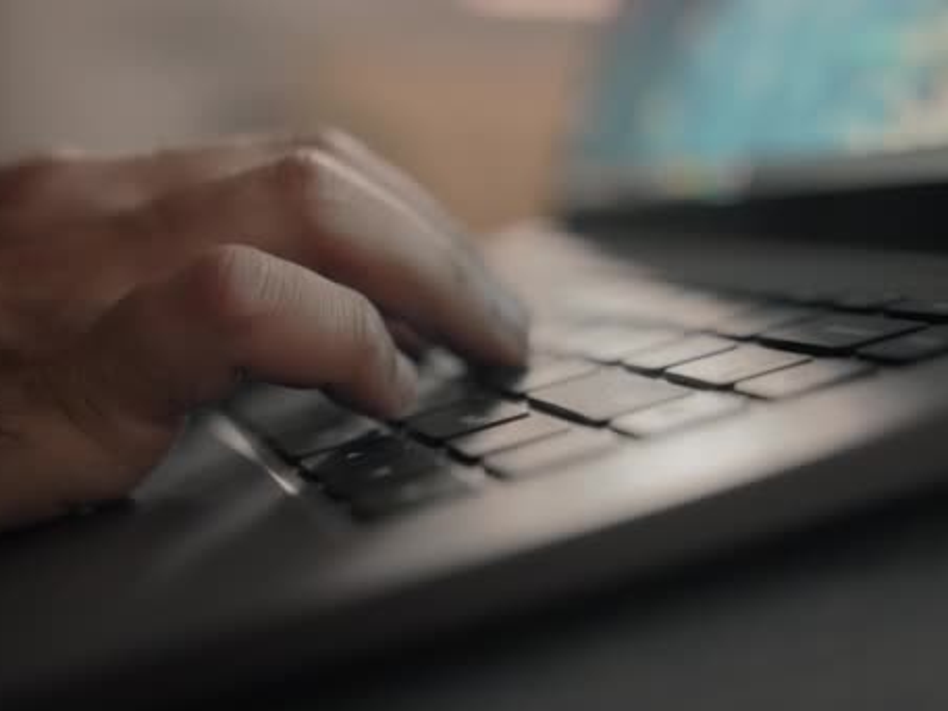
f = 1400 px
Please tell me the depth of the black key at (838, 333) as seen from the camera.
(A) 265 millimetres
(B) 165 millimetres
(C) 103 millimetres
(B) 165 millimetres

